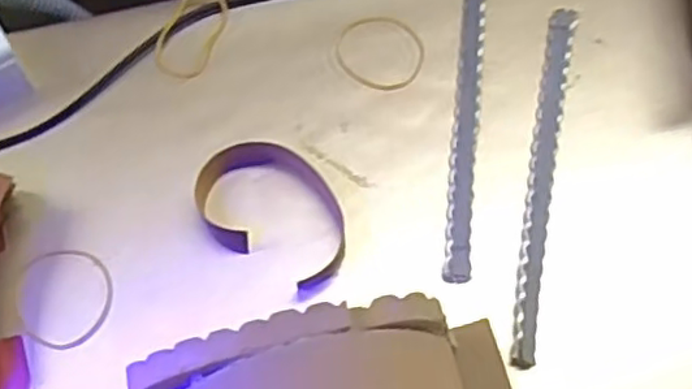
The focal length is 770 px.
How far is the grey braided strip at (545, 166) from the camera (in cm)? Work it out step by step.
Edges: (563, 7), (518, 368)
Physical span ≈ 18.0 cm
Apparent span = sqrt((563 - 518)^2 + (368 - 7)^2) = 364 px
Distance = focal length * physical span / apparent span = 770 * 18.0 / 364 = 38.1 cm
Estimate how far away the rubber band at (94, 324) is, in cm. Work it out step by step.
Edges: (66, 249), (66, 350)
Physical span ≈ 4.8 cm
Apparent span = 350 - 249 = 101 px
Distance = focal length * physical span / apparent span = 770 * 4.8 / 101 = 36.6 cm
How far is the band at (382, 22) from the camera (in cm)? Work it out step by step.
Edges: (334, 53), (425, 53)
Physical span ≈ 4.9 cm
Apparent span = 425 - 334 = 91 px
Distance = focal length * physical span / apparent span = 770 * 4.9 / 91 = 41.5 cm
